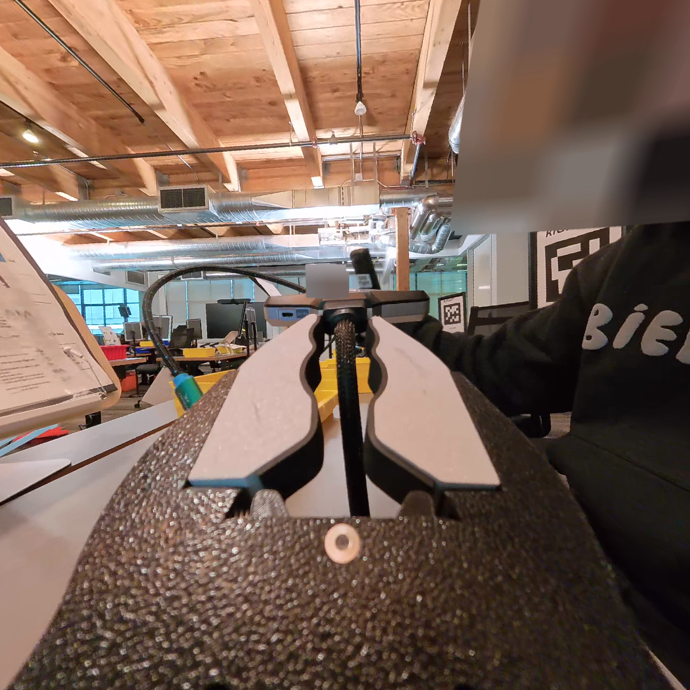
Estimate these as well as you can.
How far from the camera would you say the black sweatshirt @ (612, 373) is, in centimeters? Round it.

32 cm.

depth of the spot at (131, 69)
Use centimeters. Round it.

231 cm.

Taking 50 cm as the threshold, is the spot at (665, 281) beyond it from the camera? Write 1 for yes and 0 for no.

0

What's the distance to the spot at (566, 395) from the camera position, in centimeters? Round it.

43 cm.

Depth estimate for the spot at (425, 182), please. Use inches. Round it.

153 in.

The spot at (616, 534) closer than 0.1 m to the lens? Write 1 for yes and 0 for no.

0

